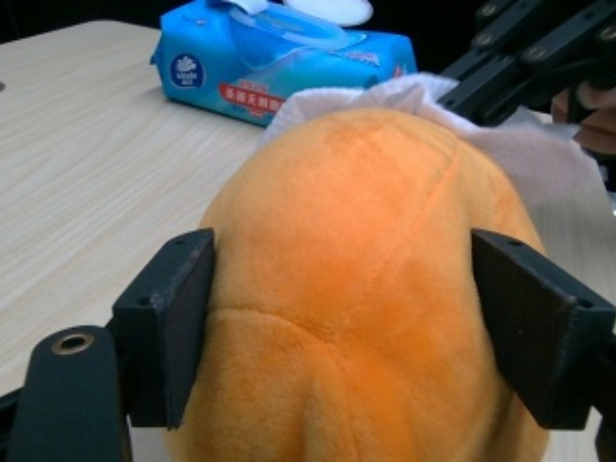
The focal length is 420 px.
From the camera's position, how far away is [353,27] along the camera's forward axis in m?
0.398

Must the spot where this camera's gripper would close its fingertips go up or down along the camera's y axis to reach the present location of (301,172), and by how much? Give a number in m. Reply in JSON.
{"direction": "up", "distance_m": 0.020}

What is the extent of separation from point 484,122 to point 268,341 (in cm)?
12.2

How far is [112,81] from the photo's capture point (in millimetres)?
389

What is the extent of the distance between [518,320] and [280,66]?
0.276 meters

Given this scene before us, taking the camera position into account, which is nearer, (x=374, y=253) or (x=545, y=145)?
(x=374, y=253)

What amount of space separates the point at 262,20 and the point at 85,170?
0.178 meters

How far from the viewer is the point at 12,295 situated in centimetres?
19.1

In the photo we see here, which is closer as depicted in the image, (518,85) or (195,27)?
(518,85)

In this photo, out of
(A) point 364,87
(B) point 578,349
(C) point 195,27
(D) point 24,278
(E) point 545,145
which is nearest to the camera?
(B) point 578,349

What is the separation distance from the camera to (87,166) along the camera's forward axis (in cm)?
27.8

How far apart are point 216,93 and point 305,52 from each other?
0.268 feet

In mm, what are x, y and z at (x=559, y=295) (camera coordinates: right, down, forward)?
(40, 10, 66)

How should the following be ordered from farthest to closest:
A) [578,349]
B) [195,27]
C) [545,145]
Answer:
[195,27], [545,145], [578,349]

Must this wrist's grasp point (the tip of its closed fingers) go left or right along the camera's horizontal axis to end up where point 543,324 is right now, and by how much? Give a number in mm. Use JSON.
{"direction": "right", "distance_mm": 31}

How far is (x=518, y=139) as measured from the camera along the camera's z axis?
14.1 centimetres

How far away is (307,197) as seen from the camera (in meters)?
0.084

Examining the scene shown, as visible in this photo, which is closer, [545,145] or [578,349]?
[578,349]

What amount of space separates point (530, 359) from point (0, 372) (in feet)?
0.611

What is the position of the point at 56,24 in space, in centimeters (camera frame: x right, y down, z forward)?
(-73.4, -60.4, 120.4)

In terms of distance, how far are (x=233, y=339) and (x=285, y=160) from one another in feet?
0.128

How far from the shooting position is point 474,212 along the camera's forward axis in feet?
0.319

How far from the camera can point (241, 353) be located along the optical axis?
0.241 ft

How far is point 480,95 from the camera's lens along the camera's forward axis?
0.485ft

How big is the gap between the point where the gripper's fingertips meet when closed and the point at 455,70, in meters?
0.096

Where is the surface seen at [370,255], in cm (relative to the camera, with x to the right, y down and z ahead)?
(1.1, 0.4, 7.7)

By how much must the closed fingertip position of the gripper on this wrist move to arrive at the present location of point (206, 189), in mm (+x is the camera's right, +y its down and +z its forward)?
(-74, -34, 156)
